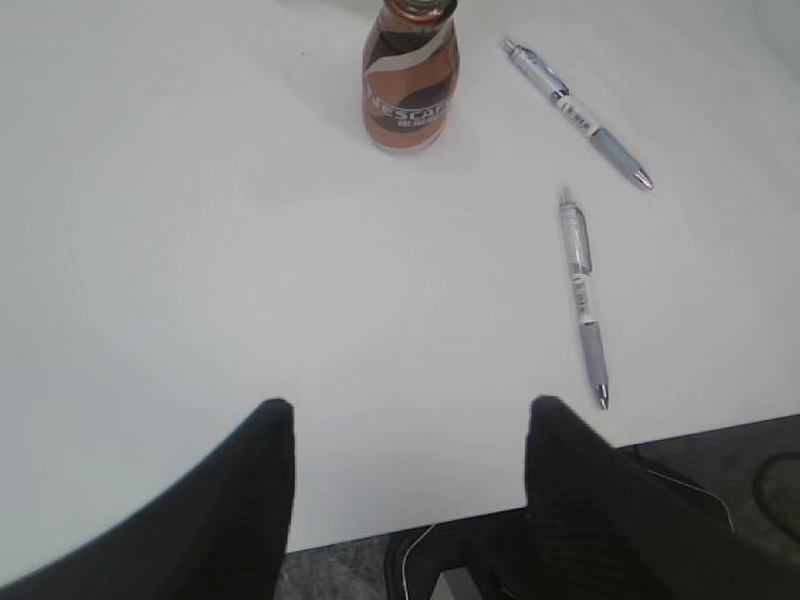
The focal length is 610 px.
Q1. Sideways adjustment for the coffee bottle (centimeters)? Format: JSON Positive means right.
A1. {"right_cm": 0.2}

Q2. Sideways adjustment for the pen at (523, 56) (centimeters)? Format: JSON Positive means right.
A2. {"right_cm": 8.3}

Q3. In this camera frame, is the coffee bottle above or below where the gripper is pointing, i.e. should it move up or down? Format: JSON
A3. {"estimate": "up"}

